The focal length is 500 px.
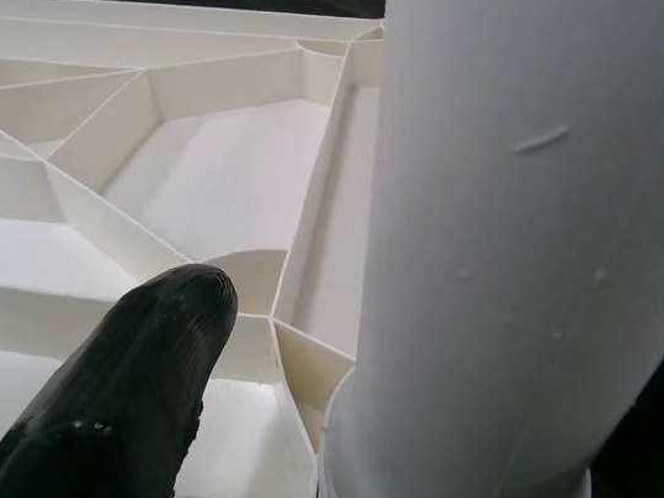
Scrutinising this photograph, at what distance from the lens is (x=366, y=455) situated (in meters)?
0.07

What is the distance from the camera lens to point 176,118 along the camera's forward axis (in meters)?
0.30

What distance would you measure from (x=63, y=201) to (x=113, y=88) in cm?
9.6

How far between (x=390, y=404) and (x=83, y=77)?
277 mm

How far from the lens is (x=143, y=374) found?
63 mm

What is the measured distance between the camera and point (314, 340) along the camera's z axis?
130 mm

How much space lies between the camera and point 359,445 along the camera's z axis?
0.224 ft

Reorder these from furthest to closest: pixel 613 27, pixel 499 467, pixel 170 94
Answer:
pixel 170 94, pixel 499 467, pixel 613 27

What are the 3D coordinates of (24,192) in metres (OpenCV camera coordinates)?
(-0.132, -0.024, 0.210)

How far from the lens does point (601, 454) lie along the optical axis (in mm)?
63

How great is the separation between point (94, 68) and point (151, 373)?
0.27 m

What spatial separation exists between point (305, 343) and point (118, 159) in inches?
7.10

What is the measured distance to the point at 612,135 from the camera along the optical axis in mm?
37

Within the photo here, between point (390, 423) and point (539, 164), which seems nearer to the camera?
point (539, 164)

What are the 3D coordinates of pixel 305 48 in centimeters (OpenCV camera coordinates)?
(-1.8, -13.0, 31.7)

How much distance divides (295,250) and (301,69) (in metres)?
0.19

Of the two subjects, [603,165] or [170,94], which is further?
[170,94]

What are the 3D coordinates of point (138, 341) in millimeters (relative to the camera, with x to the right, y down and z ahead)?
(-26, 12, 66)

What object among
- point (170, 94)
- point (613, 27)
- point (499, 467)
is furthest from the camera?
point (170, 94)

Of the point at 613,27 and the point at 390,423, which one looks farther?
the point at 390,423

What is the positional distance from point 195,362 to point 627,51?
2.50 inches

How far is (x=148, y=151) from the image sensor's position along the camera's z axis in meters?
0.27

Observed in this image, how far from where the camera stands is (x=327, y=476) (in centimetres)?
7.7
